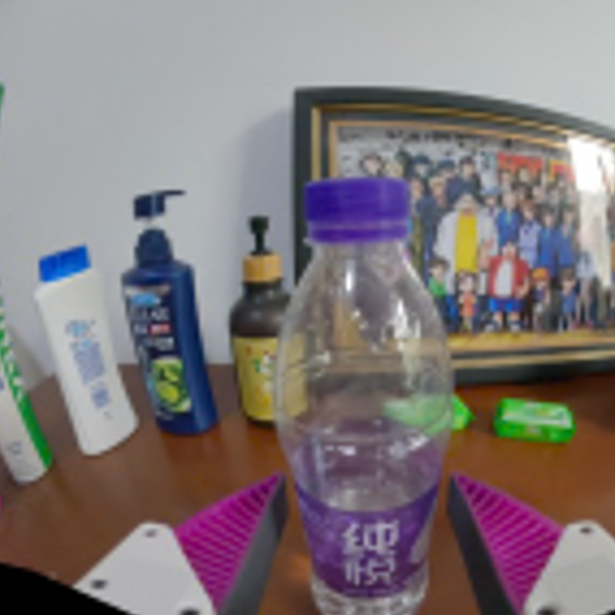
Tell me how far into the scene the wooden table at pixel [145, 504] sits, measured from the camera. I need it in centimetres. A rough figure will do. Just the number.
27
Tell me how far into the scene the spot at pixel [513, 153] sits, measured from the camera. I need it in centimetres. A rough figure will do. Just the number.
38
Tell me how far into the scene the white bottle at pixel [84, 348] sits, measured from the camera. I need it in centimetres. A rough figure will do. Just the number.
31
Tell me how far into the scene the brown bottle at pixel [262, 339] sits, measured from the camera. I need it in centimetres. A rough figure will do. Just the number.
34
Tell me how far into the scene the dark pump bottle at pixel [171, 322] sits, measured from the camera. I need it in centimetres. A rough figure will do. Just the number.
33
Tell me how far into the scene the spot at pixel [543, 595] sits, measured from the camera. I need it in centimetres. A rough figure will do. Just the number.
5
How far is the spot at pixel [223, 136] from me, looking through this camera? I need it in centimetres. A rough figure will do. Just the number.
44
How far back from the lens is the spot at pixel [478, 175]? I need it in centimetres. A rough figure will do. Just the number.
39
